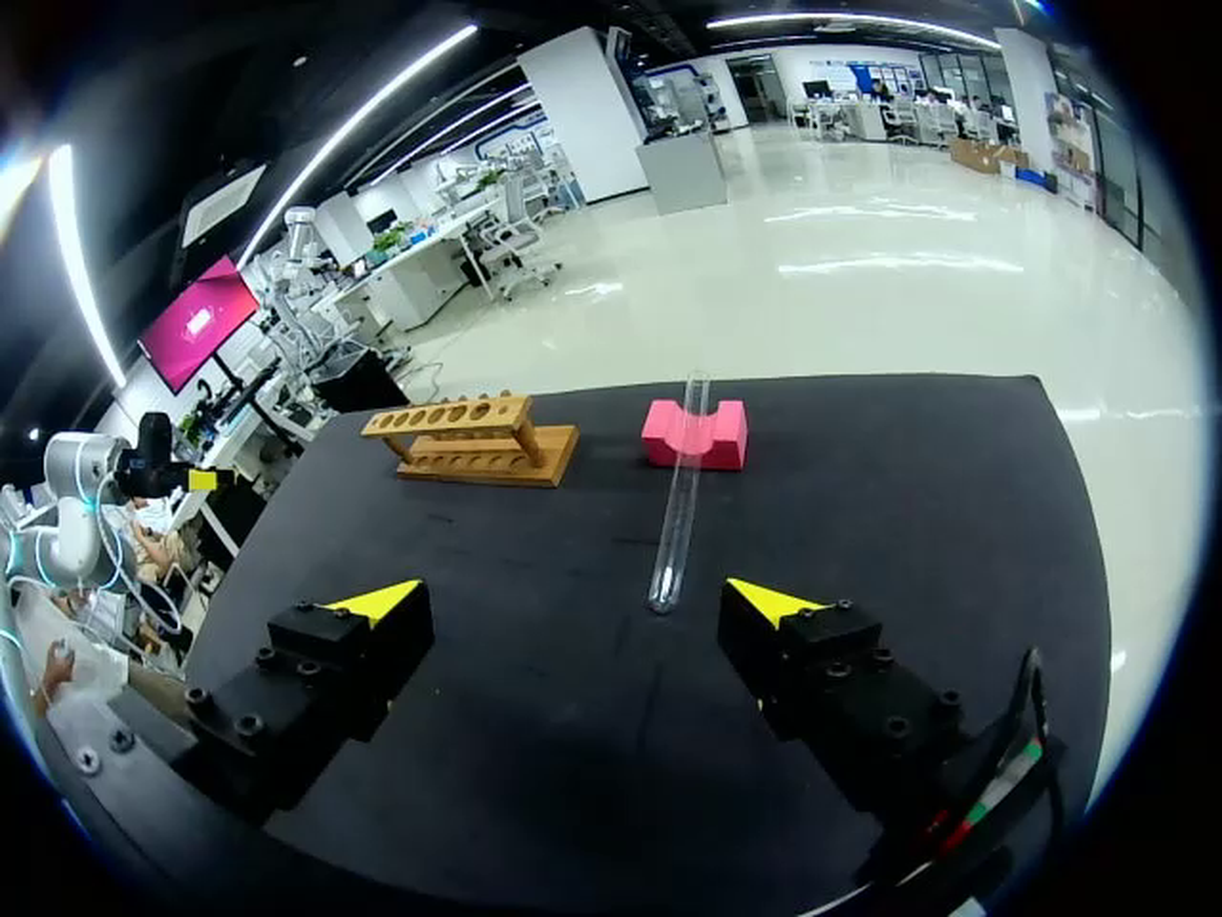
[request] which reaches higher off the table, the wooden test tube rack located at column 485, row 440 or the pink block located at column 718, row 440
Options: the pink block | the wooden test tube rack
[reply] the wooden test tube rack
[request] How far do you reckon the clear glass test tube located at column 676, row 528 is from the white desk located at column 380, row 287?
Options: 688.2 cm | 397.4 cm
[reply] 397.4 cm
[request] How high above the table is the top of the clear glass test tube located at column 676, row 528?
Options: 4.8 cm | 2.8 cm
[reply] 2.8 cm
